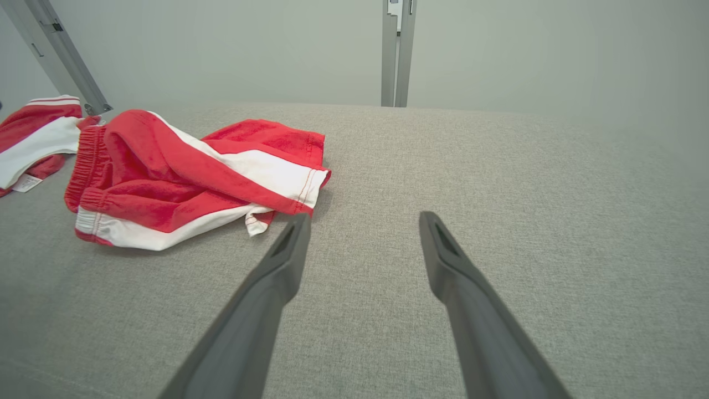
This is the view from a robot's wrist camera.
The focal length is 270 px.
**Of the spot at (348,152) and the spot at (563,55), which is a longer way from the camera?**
The spot at (563,55)

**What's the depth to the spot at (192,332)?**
Approx. 21.2 cm

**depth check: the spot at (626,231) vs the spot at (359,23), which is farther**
The spot at (359,23)

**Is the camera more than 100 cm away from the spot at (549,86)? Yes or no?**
No

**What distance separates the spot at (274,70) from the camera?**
Approx. 77.4 cm

